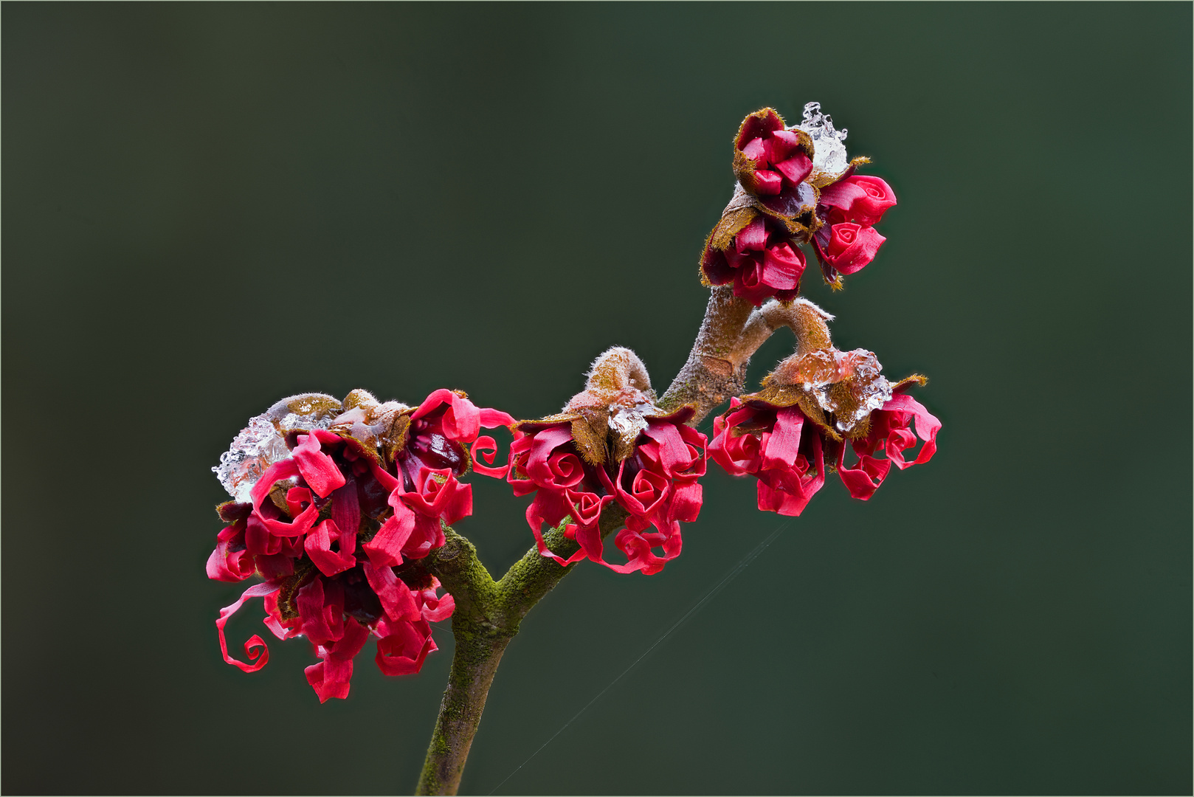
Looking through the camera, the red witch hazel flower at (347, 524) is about 7.9 cm away.
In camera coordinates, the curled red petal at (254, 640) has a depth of 8.7 cm.
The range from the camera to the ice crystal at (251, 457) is 8.1 cm.
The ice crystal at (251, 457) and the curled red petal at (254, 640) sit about 1.4 cm from each other.
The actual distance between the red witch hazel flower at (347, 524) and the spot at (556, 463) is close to 1.3 cm.
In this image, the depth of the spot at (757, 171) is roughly 8.2 cm.
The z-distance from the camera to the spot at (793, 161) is 8.3 cm.
